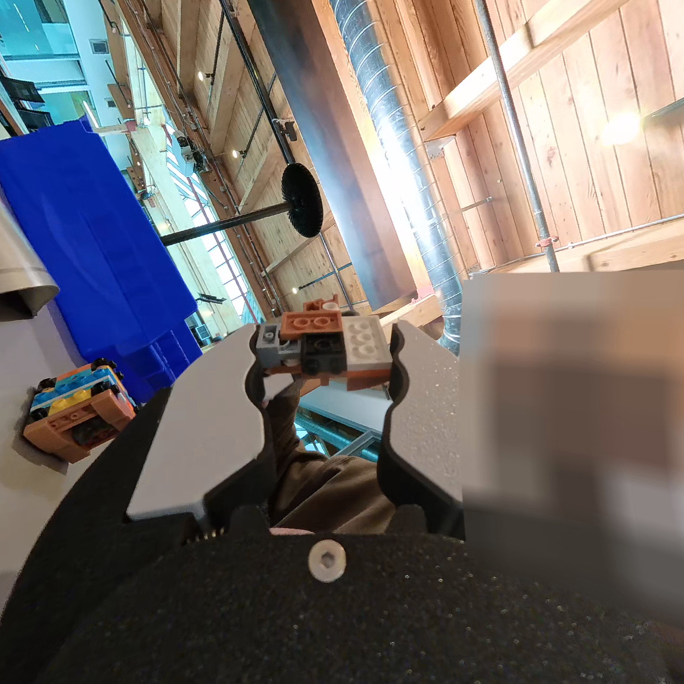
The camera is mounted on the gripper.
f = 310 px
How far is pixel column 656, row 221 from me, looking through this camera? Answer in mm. 1867 millimetres
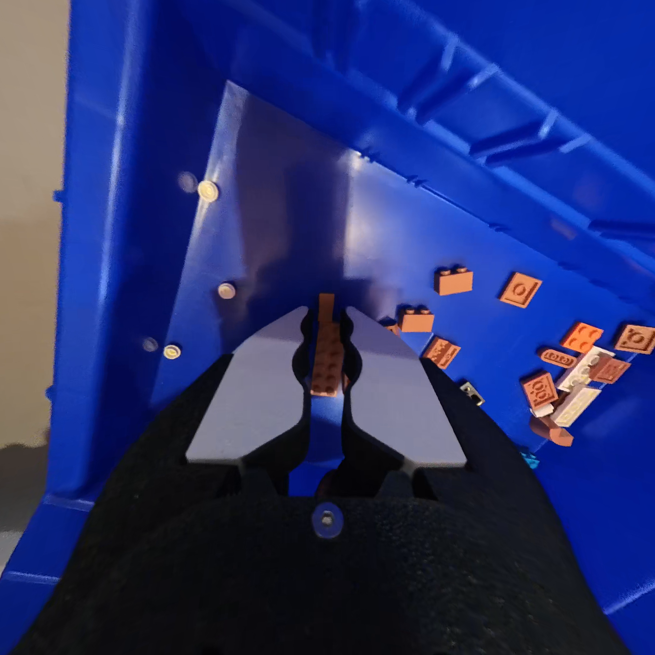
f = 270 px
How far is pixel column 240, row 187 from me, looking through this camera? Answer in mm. 119 millimetres
